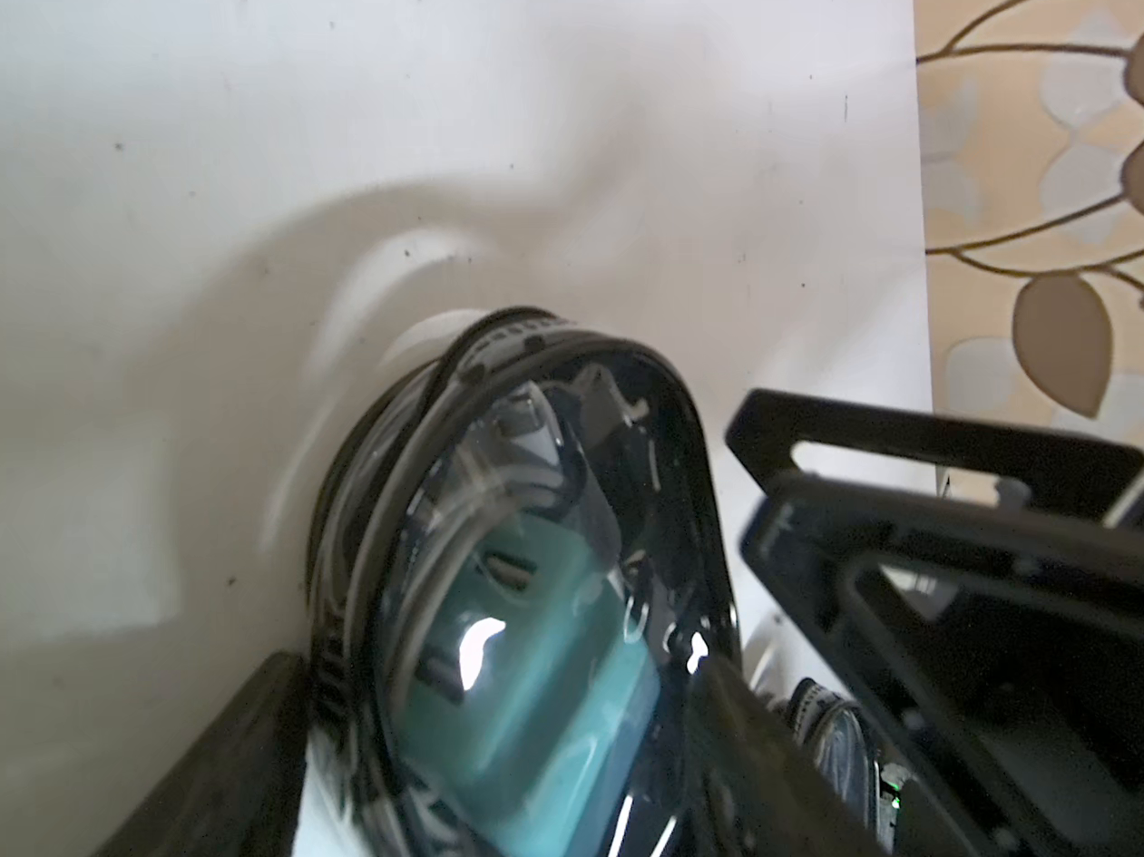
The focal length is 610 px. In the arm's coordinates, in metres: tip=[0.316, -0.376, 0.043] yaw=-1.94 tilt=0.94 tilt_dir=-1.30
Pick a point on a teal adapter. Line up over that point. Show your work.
Teal adapter: at (525, 704)
Where the gripper would land: (486, 680)
Error right in the picture ≈ 0.006 m
Error up in the picture ≈ -0.005 m
Picture right, in the arm's axes = (cos(yaw), sin(yaw)) = (cos(-1.94), sin(-1.94)) = (-0.361, -0.933)
Picture up, in the arm's axes = (-sin(yaw), cos(yaw)) = (0.933, -0.361)
Move = error right * picture right + error up * picture up = 0.006 * (-0.361, -0.933) + (-0.005) * (0.933, -0.361) = (-0.007, -0.004) m
Target = tip + move = (0.316, -0.376) + (-0.007, -0.004) = (0.309, -0.380) m
Length of the move = sqrt((-0.007)^2 + (-0.004)^2) = 0.008 m
Lined up already (within 0.02 m)? 0.008 < 0.02, so yes
